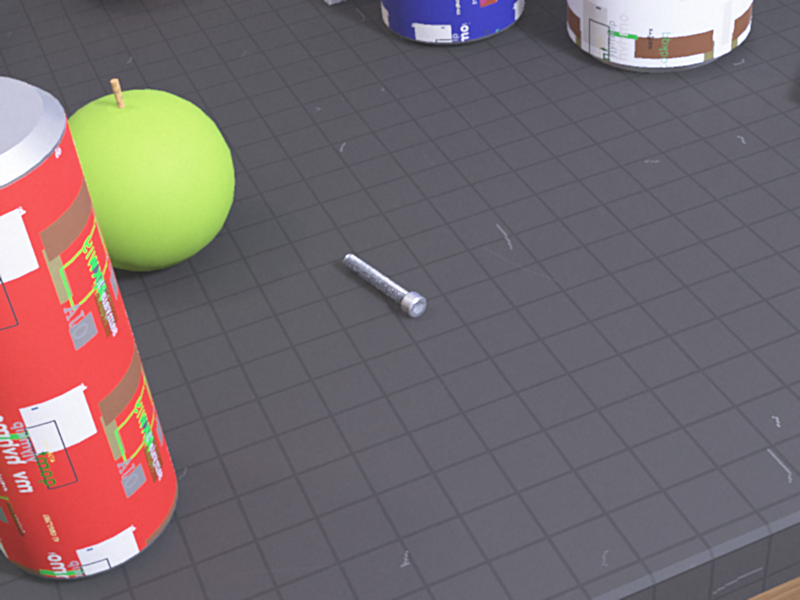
Prompt: camera to the bolt at (388,287) distance pls
Tell me briefly.
Response: 43.0 cm from the camera.

Prompt: what depth is the spot at (451,456) at
Tell me briefly.
Response: It's about 37.4 cm away.

Prompt: The spot at (34,317): more than 48 cm from the lens or not?
Response: No.

